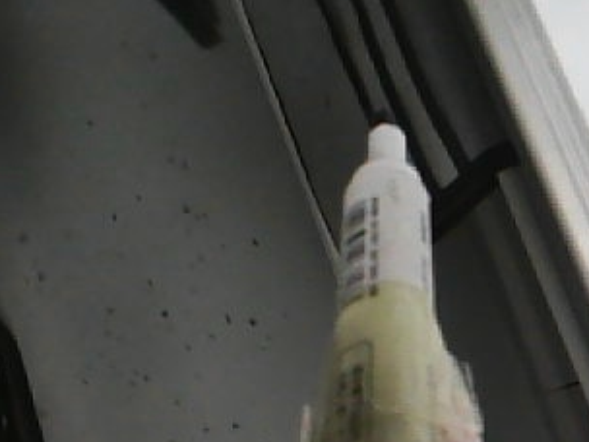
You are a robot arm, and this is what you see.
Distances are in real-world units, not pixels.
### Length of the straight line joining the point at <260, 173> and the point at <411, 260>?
Straight line: 103.8 cm.

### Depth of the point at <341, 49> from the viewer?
Roughly 55.1 cm.

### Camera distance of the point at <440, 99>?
It's about 45.2 cm away.

